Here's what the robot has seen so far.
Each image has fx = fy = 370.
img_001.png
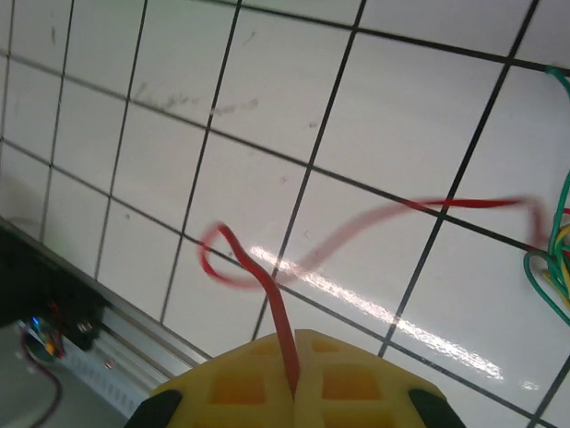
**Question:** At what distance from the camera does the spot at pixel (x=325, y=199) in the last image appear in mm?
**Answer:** ~275 millimeters.

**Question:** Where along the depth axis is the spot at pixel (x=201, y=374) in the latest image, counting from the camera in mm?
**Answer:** ~69 millimeters.

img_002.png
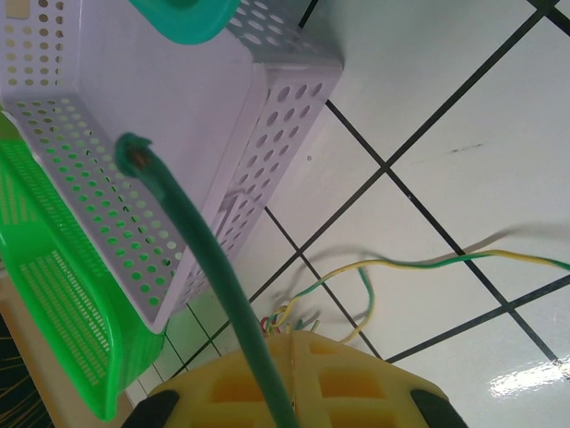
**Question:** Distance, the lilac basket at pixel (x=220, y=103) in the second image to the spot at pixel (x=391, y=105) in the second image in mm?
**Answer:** ~141 millimeters.

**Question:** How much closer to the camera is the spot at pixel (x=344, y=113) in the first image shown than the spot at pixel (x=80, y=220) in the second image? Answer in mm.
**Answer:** 82 millimeters.

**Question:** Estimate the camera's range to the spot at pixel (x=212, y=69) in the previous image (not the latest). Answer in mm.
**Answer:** ~305 millimeters.

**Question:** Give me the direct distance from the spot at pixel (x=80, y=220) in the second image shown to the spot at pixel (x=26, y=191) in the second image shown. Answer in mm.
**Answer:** ~97 millimeters.

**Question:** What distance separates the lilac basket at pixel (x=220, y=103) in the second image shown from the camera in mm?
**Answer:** ~287 millimeters.

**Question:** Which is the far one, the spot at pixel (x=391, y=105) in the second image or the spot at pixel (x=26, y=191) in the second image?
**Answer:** The spot at pixel (x=26, y=191) in the second image.

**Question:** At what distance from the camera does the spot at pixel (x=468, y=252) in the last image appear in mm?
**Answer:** ~197 millimeters.

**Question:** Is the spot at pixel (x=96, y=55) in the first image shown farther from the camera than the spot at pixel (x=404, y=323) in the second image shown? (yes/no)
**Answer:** Yes.

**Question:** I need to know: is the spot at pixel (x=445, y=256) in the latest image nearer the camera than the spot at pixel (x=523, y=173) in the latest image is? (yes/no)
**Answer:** No.

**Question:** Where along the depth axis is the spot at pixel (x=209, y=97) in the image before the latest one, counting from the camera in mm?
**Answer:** ~309 millimeters.

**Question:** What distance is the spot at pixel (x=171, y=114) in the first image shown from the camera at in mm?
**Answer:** ~329 millimeters.

